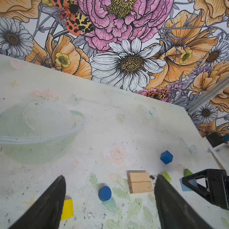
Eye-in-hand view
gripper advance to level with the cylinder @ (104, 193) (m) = 0.138
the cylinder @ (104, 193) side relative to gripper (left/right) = left
